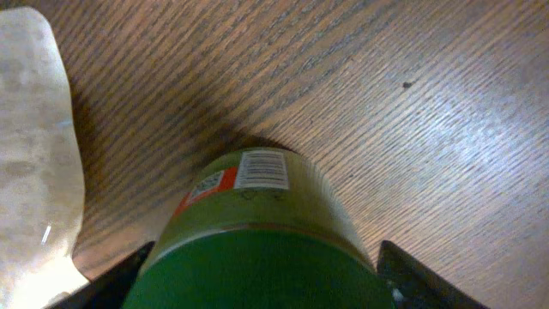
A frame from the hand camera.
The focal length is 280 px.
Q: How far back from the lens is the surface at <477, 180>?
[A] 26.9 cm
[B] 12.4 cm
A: B
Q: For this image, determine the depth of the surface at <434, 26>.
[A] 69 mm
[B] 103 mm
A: B
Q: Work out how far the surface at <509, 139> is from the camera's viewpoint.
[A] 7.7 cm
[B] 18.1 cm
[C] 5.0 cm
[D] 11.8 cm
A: D
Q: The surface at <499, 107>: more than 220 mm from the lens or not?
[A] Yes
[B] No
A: B
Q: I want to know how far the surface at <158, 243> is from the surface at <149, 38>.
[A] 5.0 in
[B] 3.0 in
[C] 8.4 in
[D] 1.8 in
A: B
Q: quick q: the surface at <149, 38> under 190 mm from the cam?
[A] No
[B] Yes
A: B
